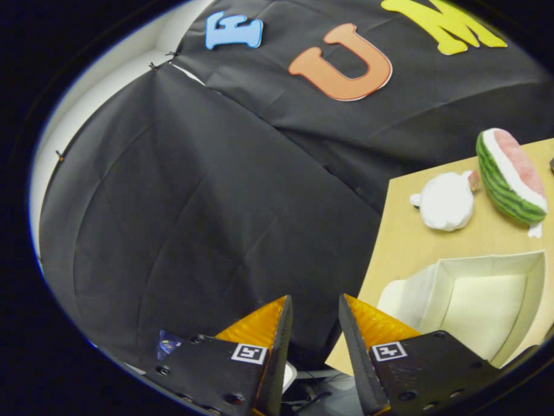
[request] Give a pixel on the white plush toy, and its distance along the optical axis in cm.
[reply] (x=446, y=201), 31.1 centimetres
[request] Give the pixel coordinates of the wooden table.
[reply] (x=410, y=243)
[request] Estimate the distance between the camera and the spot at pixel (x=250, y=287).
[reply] 79.5 centimetres
